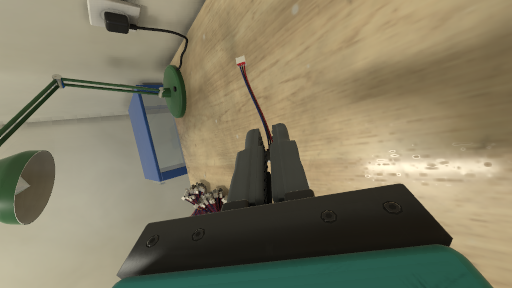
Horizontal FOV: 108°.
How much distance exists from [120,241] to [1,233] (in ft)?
1.488

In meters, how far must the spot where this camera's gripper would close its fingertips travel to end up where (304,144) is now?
0.131

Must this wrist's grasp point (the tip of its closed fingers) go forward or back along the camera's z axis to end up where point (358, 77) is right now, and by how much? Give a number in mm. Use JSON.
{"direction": "forward", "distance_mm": 47}

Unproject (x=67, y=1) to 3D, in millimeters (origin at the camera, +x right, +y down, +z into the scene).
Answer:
(-341, -257, 339)

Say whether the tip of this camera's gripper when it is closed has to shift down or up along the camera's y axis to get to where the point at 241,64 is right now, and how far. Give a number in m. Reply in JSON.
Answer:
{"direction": "up", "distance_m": 0.081}

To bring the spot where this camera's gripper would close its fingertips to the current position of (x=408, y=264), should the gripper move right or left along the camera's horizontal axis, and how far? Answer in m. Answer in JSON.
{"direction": "right", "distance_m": 0.023}

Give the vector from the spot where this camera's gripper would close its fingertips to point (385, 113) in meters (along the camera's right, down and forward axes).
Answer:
(0.119, -0.028, 0.034)

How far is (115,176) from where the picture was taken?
1088 millimetres

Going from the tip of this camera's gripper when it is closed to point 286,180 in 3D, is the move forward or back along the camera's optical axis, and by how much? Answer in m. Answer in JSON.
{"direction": "back", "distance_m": 0.065}

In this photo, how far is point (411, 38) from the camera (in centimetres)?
16.2

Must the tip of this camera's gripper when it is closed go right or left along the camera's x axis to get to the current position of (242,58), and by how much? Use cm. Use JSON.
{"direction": "left", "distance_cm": 2.5}

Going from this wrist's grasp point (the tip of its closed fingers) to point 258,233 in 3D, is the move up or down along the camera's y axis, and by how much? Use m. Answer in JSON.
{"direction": "down", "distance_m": 0.030}

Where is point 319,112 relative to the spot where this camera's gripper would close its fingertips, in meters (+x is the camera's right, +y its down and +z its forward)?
(0.071, -0.038, 0.089)

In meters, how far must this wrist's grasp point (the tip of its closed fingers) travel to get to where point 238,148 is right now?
0.257

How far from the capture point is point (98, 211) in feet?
3.365

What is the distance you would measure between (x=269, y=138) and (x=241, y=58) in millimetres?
97

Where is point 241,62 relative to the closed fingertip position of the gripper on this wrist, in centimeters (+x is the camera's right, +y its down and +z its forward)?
(-2.6, -8.3, 4.4)

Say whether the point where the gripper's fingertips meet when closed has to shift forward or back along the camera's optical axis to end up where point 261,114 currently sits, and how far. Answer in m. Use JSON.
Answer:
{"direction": "forward", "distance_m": 0.019}

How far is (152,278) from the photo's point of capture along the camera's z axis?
0.055 meters
